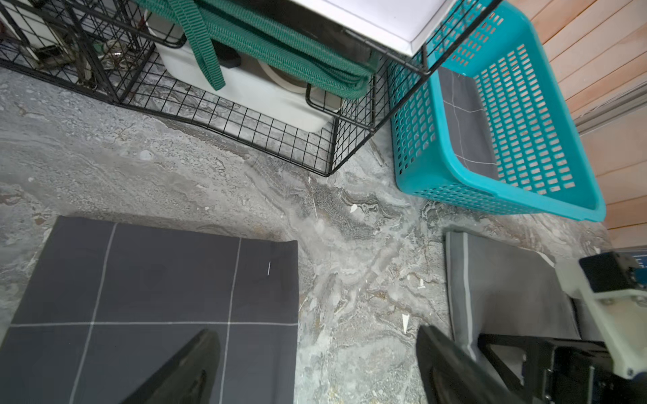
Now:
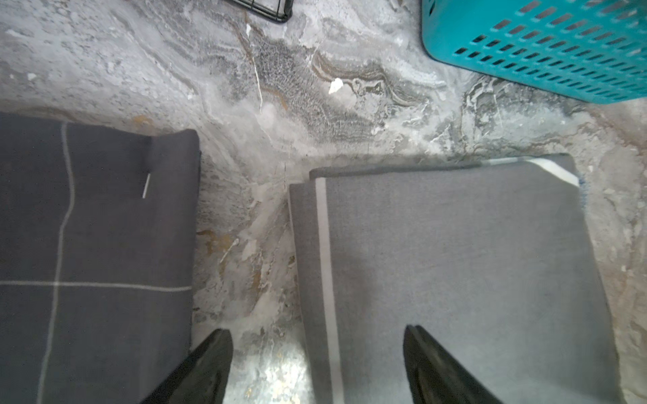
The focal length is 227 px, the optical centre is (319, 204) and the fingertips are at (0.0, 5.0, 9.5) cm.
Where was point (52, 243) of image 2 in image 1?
[227, 301]
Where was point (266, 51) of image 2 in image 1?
[318, 190]
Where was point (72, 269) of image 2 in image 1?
[236, 315]
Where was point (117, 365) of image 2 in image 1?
[261, 369]
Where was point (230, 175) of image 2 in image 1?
[302, 260]
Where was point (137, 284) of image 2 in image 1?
[271, 322]
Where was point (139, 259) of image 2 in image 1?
[272, 309]
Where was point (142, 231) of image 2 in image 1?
[270, 293]
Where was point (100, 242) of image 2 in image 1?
[250, 299]
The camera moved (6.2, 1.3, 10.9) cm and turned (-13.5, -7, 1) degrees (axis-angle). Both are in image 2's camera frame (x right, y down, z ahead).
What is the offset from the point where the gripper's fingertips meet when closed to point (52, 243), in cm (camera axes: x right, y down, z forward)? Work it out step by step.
In image 1: (227, 301)
Lens distortion: small
Corrected for the turn = (227, 301) rotated by (13.5, 7, -1) degrees = (264, 241)
Parallax in x = 264 - 52 = 212 px
Pixels from centre = 264 - 319 = -55 px
Depth = (focal length × move right - pixels from centre × move ahead) / parallax = (227 × 6.2 - (-55) × 10.9) / 212 = (1407.4 - (-599.5)) / 212 = 2006.9 / 212 = 9.5 cm
Right of the camera = (x - centre x) × depth / focal length = (52 - 319) × 9.5 / 227 = -11.2 cm
Down from the camera = (y - centre y) × depth / focal length = (243 - 204) × 9.5 / 227 = 1.6 cm
From the fingertips = (right, down, depth) - fingertips = (-11.2, 1.6, 9.5) - (0.0, 5.0, 9.5) = (-11.2, -3.4, 0.0) cm
Between the fingers? no
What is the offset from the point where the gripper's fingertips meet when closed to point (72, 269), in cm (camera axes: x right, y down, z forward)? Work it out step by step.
In image 1: (236, 315)
Lens distortion: small
Corrected for the turn = (236, 315) rotated by (13.5, 7, -1) degrees = (273, 253)
Parallax in x = 273 - 72 = 201 px
Pixels from centre = 273 - 319 = -46 px
Depth = (focal length × move right - pixels from centre × move ahead) / parallax = (227 × 6.2 - (-46) × 10.9) / 201 = (1407.4 - (-501.4)) / 201 = 1908.8 / 201 = 9.5 cm
Right of the camera = (x - centre x) × depth / focal length = (72 - 319) × 9.5 / 227 = -10.3 cm
Down from the camera = (y - centre y) × depth / focal length = (269 - 204) × 9.5 / 227 = 2.7 cm
From the fingertips = (right, down, depth) - fingertips = (-10.3, 2.7, 9.5) - (0.0, 5.0, 9.5) = (-10.3, -2.3, 0.0) cm
Between the fingers? no
